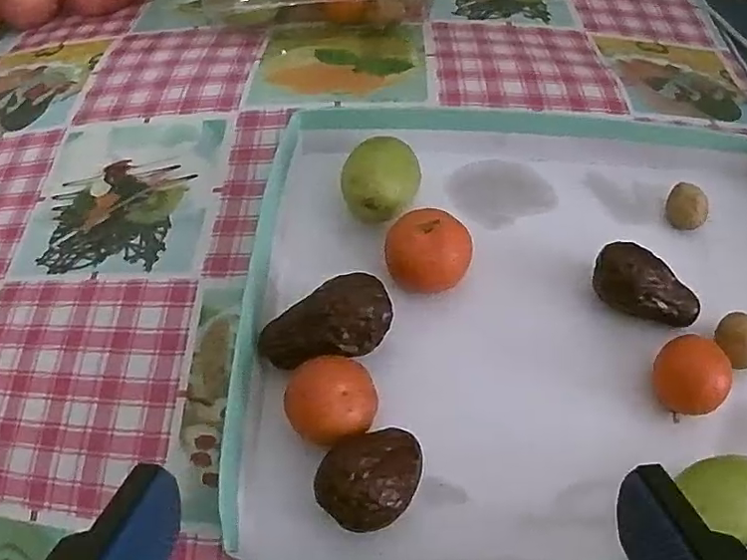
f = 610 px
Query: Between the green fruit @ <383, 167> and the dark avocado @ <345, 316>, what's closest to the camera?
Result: the dark avocado
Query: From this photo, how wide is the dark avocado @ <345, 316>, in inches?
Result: 1.1 in
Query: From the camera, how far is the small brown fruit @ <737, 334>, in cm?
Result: 24.7 cm
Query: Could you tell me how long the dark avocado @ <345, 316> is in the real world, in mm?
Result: 55 mm
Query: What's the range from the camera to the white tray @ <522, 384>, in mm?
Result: 256 mm
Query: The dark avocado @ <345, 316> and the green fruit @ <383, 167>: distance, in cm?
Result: 8.0 cm
